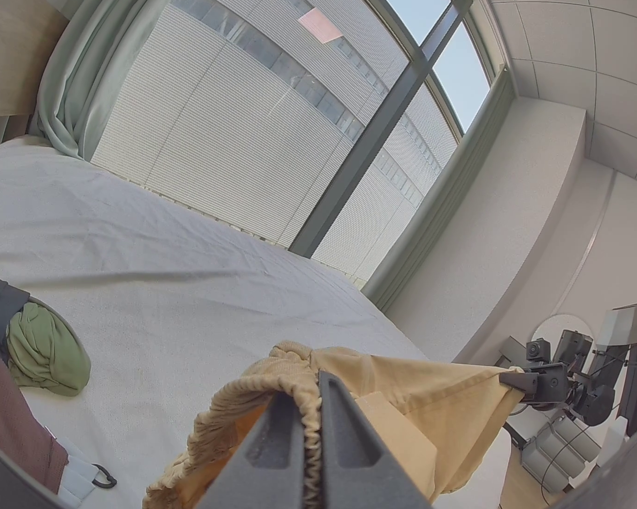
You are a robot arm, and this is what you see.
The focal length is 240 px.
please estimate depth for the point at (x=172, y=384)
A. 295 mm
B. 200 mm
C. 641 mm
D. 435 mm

A. 295 mm

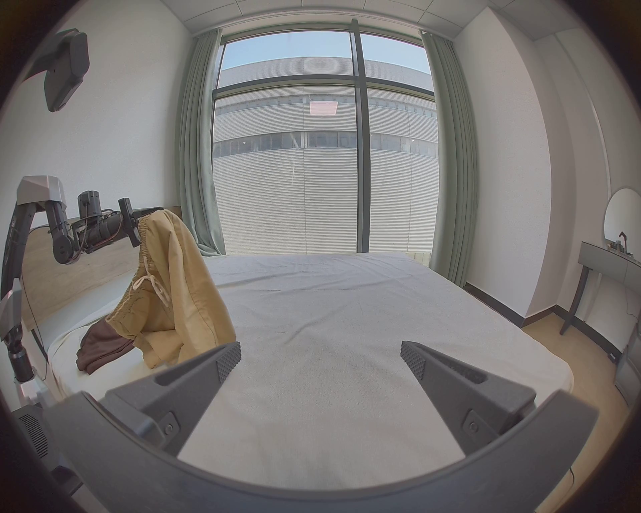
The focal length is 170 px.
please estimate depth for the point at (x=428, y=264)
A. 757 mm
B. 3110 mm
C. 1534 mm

C. 1534 mm

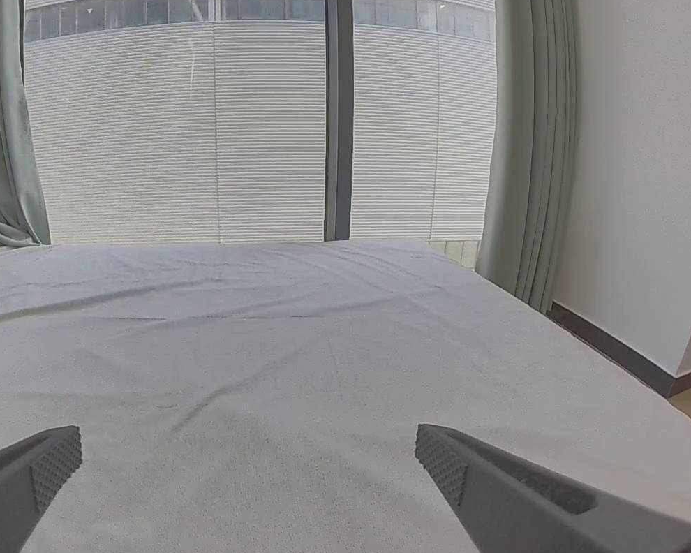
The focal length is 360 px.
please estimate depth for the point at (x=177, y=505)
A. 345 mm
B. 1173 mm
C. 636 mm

A. 345 mm

